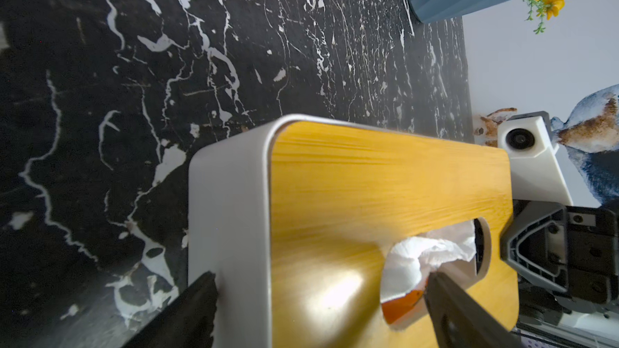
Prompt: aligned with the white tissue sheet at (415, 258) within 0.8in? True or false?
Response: False

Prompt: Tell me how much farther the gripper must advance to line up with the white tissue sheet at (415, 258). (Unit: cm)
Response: Roughly 1.9cm

